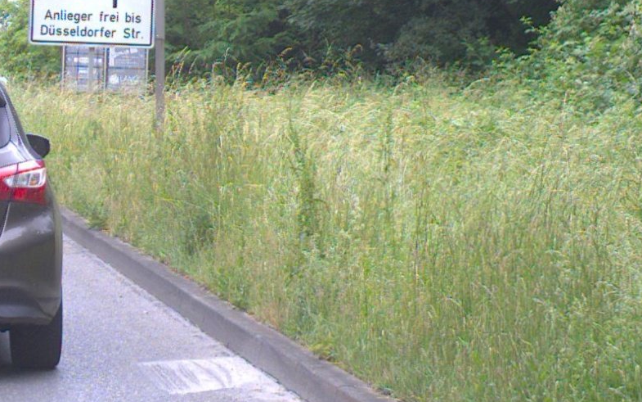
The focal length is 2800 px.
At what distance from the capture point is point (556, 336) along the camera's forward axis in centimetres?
1042

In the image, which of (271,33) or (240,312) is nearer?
(240,312)

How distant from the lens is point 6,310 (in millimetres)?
12865

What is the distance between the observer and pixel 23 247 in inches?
512

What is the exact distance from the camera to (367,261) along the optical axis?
1367 centimetres

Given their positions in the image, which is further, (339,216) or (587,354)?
(339,216)

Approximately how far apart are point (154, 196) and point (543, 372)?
1228cm

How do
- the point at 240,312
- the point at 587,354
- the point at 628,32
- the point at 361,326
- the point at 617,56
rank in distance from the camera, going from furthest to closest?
the point at 628,32 → the point at 617,56 → the point at 240,312 → the point at 361,326 → the point at 587,354

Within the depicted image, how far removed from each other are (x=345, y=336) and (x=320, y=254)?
143 centimetres

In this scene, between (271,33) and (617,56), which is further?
(271,33)

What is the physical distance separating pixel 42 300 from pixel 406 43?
30592 mm

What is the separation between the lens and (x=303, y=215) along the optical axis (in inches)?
623

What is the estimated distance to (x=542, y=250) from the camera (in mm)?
11200

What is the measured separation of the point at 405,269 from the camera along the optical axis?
1241cm

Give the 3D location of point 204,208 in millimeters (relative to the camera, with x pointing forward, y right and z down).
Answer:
(18490, -773, 50)

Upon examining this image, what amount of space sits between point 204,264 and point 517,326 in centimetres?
762

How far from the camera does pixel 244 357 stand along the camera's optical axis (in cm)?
1454

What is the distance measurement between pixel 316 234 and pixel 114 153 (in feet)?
37.7

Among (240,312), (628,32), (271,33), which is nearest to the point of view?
(240,312)

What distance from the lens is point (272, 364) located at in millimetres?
13953

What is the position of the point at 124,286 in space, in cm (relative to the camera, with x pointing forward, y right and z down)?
(1898, -133, 58)

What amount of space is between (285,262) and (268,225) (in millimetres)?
306

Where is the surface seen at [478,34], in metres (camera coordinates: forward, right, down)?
(43.32, 2.41, -2.54)
